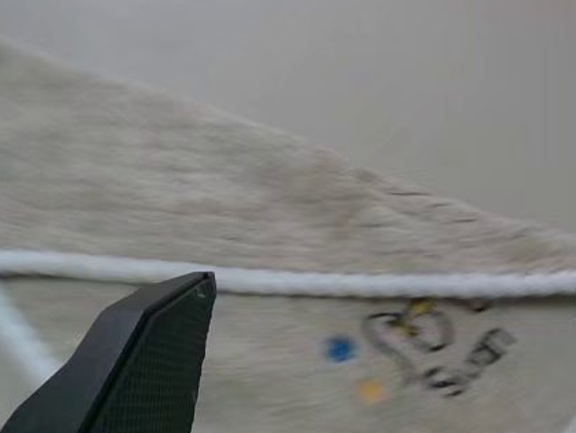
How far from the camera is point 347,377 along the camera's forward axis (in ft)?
0.576

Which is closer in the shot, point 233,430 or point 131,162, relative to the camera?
point 233,430

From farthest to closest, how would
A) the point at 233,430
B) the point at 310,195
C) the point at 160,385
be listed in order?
the point at 310,195 > the point at 233,430 > the point at 160,385

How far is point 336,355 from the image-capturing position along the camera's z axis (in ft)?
0.593

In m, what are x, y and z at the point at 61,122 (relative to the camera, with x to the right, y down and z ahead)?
(-0.102, -0.043, 0.258)

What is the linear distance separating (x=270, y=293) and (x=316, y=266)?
0.020m

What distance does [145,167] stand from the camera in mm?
239

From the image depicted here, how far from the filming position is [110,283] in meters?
0.201

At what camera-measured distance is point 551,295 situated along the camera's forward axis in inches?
7.53

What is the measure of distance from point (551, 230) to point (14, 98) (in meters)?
0.249

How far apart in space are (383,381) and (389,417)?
12 mm

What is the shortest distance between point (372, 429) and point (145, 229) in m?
0.113

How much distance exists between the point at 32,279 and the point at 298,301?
0.097 metres

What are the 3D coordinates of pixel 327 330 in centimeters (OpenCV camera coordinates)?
(1.4, 3.9, 18.7)

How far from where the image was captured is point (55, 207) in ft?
0.738

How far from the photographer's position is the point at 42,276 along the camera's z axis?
20.6cm

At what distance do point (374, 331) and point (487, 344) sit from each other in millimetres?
39

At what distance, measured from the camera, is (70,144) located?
9.78 inches

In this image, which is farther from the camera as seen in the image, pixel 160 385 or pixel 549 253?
pixel 549 253

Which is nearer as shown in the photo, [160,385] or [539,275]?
[160,385]

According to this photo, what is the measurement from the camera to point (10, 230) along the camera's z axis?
219 millimetres

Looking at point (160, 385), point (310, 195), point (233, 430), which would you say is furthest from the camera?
point (310, 195)

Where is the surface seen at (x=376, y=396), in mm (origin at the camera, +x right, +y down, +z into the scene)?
(28, 57, 171)
